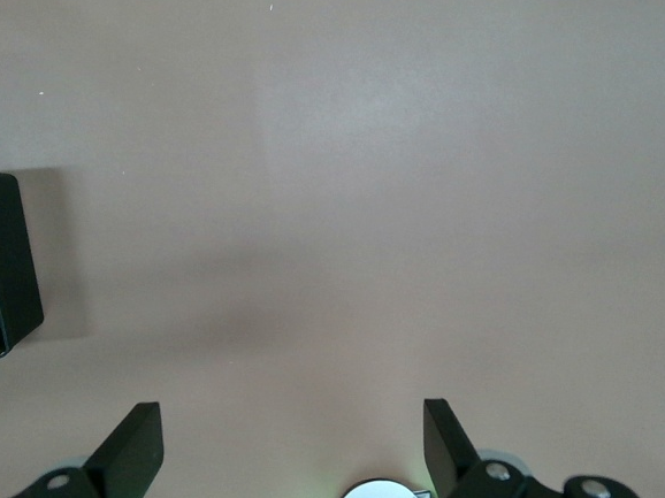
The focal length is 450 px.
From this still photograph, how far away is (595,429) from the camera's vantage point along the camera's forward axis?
75.3cm

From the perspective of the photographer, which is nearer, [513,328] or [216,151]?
[216,151]

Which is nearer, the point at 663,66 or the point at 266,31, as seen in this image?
the point at 266,31

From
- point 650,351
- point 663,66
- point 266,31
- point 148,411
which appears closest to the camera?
point 148,411

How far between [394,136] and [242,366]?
1.366ft

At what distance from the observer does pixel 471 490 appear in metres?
0.099

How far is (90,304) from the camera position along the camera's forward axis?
65.4 centimetres

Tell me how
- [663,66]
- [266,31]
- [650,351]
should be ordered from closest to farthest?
[266,31], [663,66], [650,351]

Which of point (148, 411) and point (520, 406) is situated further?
point (520, 406)

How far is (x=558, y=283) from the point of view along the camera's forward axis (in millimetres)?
701

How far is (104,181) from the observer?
62.4cm

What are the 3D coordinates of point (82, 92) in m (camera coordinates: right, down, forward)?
(-0.346, -0.216, 0.601)

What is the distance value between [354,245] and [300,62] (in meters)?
0.271

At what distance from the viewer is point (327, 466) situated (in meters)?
0.731

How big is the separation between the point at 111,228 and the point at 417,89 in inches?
19.04

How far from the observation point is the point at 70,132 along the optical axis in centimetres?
60.9

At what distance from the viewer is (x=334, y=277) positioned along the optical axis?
0.674 m

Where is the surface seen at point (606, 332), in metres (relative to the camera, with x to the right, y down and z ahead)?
(0.442, 0.135, 0.722)

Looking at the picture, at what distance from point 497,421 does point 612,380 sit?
0.201 metres

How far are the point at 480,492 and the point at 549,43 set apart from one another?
0.697 m

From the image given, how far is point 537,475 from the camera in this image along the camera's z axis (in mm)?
762

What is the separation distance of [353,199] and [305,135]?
0.116 m

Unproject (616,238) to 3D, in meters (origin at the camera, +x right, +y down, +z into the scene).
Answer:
(0.439, -0.016, 0.694)
